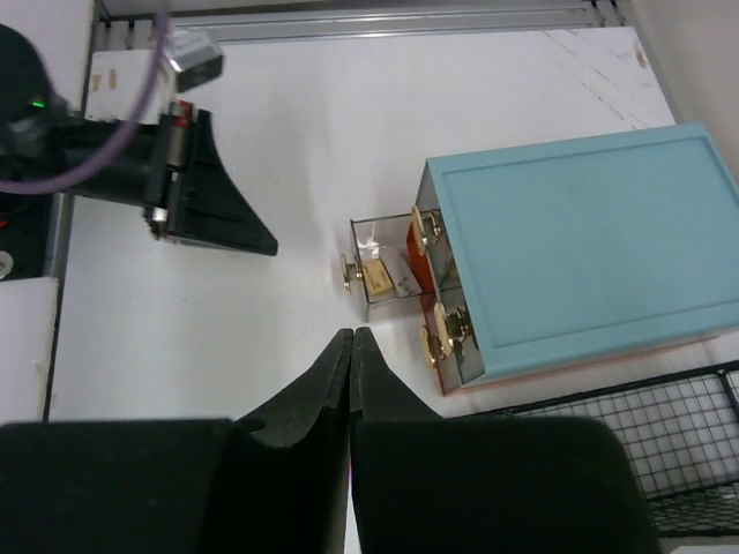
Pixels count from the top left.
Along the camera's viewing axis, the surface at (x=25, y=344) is 42 centimeters out.
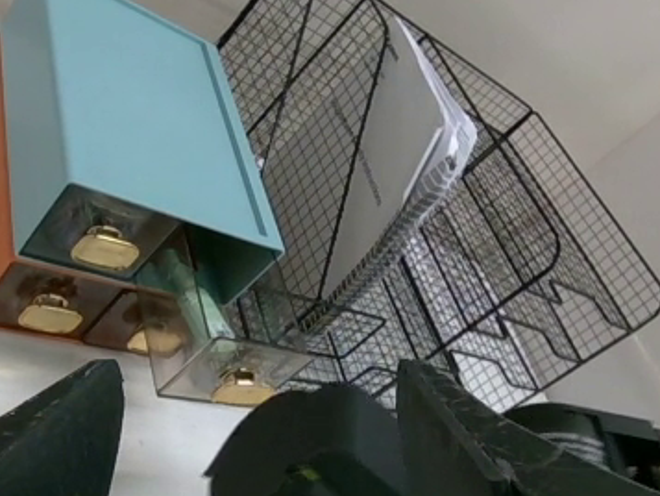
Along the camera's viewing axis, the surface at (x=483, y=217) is 105 centimeters out.
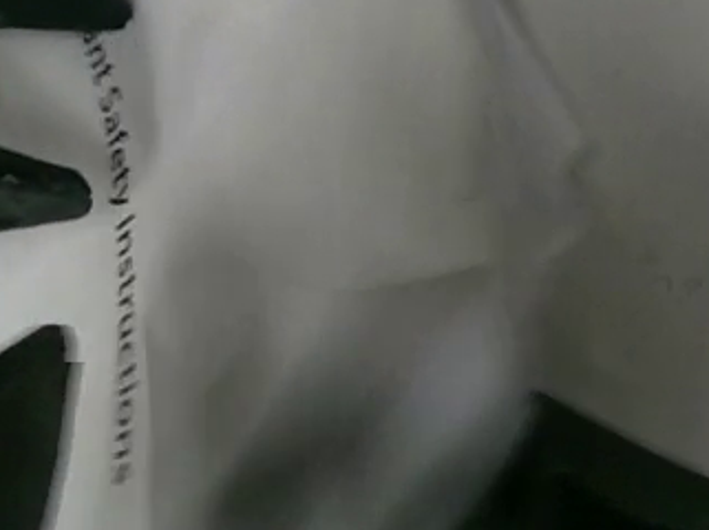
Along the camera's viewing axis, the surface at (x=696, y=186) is 13 centimeters out.
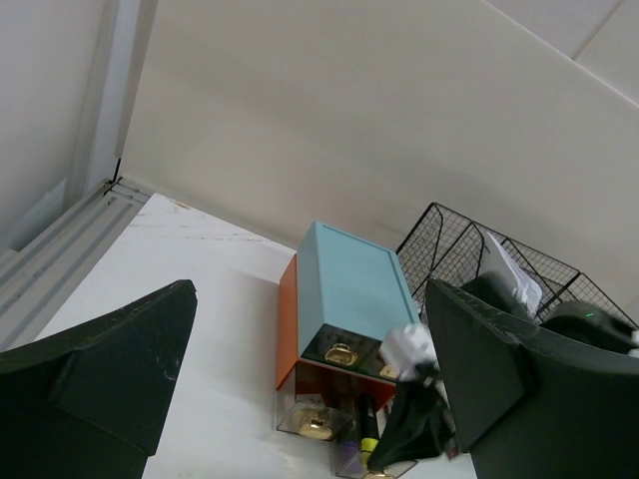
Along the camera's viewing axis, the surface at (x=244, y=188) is 78 centimeters out.
